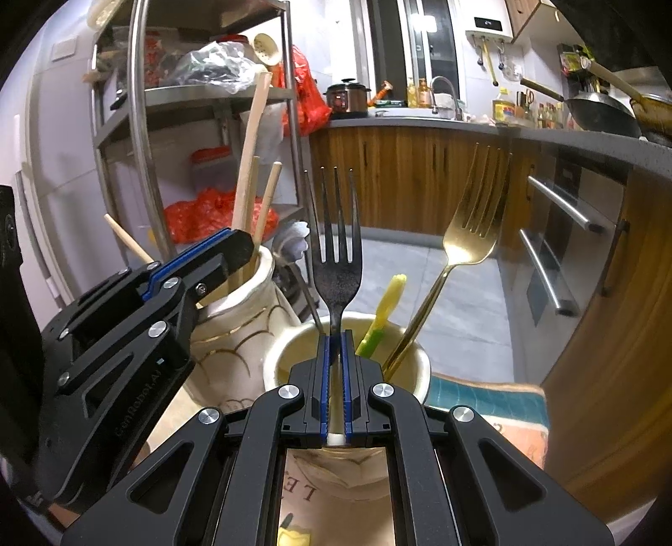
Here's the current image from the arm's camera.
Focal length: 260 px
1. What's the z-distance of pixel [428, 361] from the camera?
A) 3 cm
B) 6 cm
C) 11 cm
C) 11 cm
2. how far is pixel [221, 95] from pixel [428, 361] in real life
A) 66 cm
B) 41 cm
A) 66 cm
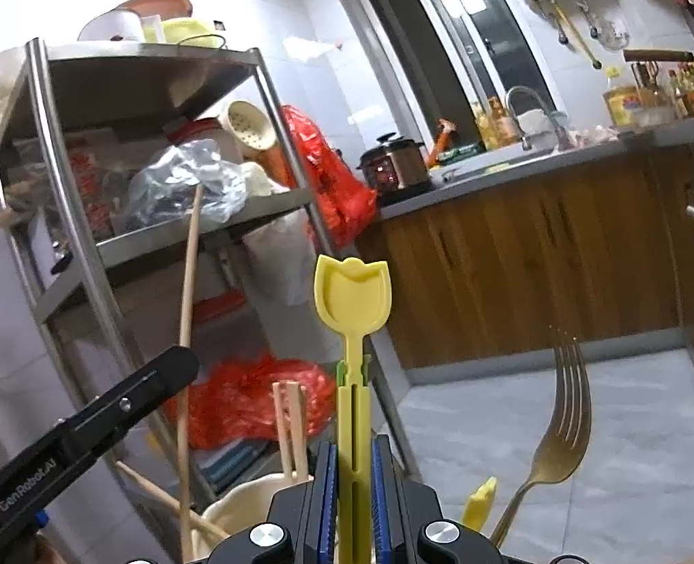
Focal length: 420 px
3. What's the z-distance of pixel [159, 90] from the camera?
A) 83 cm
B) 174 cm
A) 83 cm
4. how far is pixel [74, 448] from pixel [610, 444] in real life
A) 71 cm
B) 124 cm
B) 124 cm
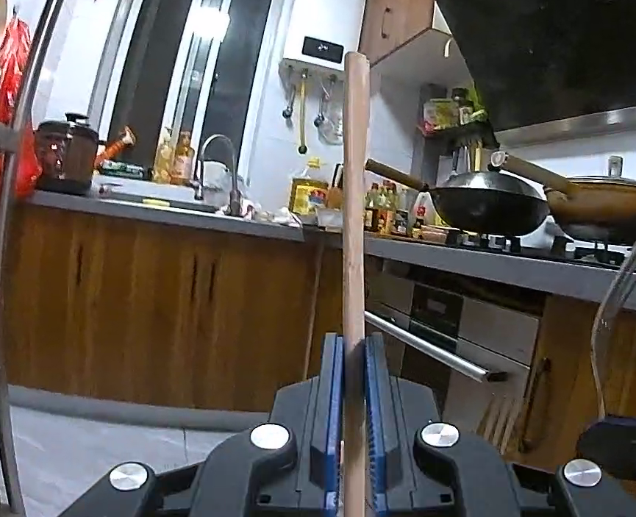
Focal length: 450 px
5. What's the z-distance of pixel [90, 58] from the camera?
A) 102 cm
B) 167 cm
B) 167 cm
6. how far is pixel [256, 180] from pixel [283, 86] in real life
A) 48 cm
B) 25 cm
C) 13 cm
A) 48 cm
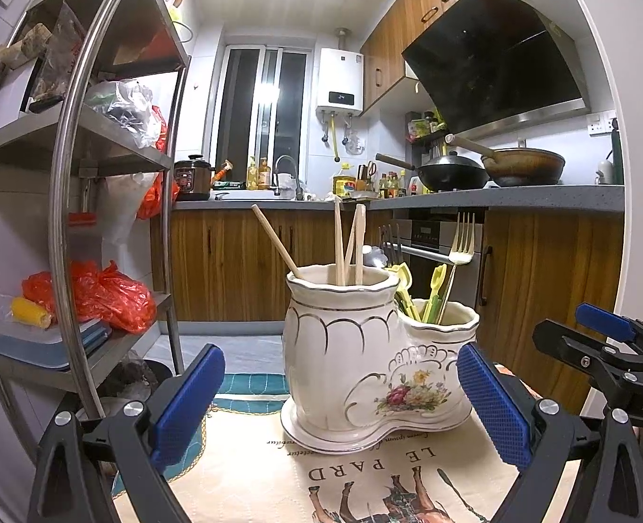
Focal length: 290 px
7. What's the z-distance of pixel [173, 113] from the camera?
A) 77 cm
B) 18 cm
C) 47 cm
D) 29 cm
A) 77 cm
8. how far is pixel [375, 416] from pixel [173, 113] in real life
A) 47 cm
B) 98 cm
B) 98 cm
